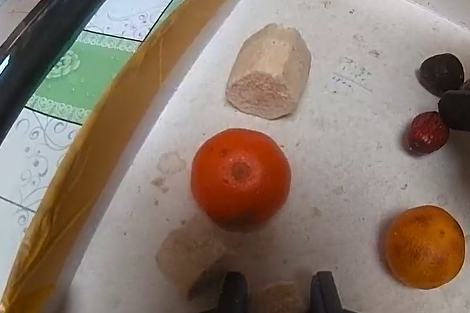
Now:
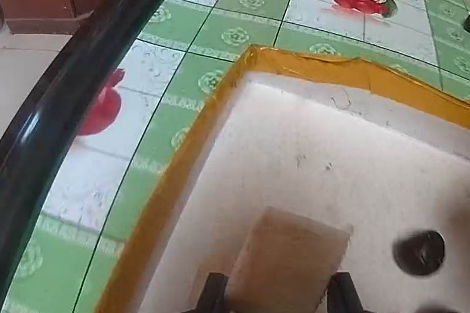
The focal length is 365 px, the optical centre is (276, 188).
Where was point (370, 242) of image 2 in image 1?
[392, 66]
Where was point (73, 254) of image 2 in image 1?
[113, 56]
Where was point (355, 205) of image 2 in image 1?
[379, 39]
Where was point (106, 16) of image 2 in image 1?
out of view
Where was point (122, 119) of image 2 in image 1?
out of view
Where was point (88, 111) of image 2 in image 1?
out of view
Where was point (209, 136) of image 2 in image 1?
out of view
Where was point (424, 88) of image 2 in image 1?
out of view
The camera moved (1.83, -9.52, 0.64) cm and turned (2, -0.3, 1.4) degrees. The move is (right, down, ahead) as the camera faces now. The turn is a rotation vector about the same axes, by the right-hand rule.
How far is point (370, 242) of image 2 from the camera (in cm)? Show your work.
Same point in image 1: (392, 66)
Lens distortion: too large to triangulate
Estimated depth: about 19.0 cm
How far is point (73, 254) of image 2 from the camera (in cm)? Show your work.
Same point in image 1: (113, 56)
Lens distortion: too large to triangulate
Estimated depth: about 16.5 cm
